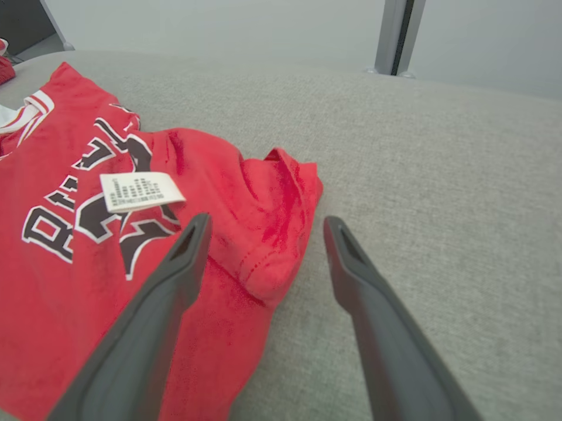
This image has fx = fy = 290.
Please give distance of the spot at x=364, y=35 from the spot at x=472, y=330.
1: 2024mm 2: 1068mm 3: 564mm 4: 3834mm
3
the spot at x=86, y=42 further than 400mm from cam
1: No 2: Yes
2
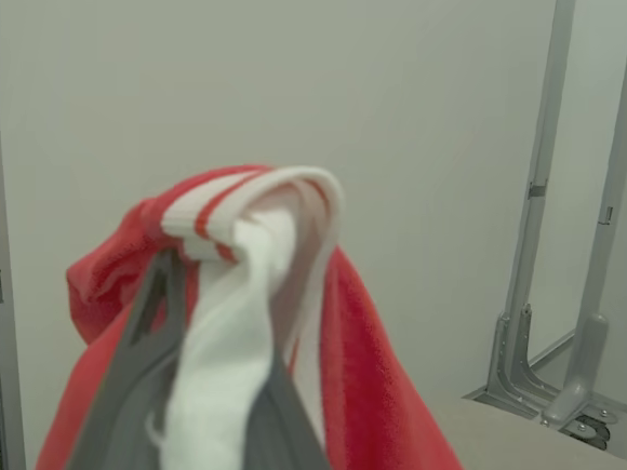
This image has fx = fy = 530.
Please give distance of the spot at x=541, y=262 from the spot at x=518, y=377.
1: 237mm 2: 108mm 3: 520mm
1
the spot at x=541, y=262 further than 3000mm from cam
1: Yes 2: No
2
